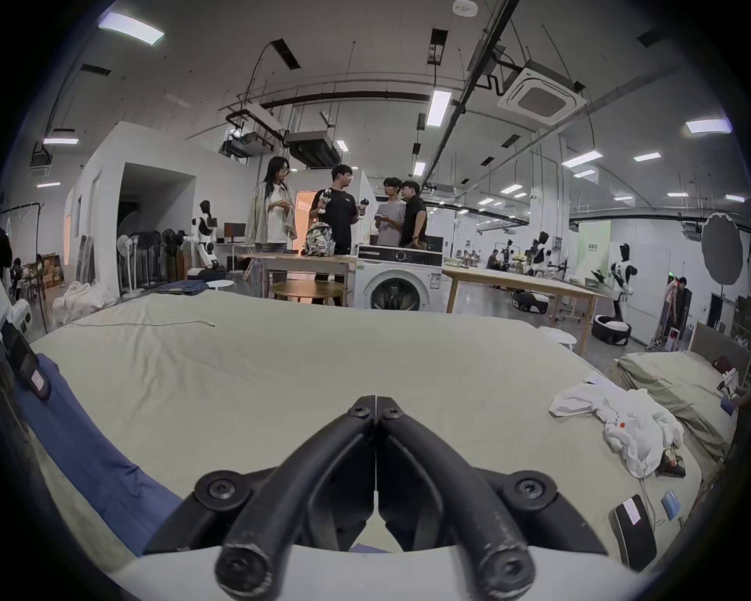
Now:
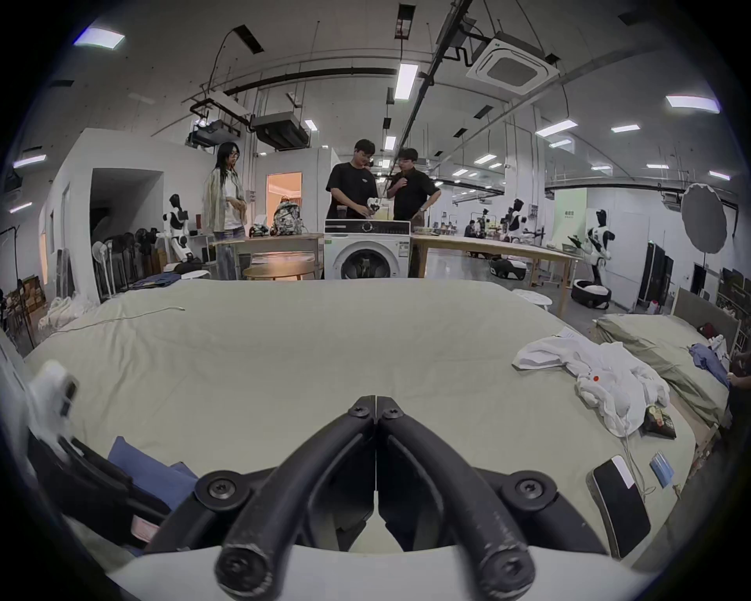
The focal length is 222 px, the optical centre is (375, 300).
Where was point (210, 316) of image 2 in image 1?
[242, 337]
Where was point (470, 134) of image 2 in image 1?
[497, 162]
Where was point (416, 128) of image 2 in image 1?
[445, 156]
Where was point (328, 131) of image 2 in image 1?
[359, 153]
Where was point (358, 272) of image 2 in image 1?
[386, 298]
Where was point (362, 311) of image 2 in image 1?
[402, 348]
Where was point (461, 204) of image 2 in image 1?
[485, 233]
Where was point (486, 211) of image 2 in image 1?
[510, 242]
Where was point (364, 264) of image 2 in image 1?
[392, 291]
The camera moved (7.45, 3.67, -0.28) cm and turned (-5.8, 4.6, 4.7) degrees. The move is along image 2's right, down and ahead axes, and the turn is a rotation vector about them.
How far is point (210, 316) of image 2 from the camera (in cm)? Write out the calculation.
Match in image 1: (242, 337)
Lens distortion: too large to triangulate
Estimated depth ≈ 55.8 cm
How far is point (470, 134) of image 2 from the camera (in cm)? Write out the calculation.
Match in image 1: (497, 162)
Lens distortion: too large to triangulate
Estimated depth ≈ 690.8 cm
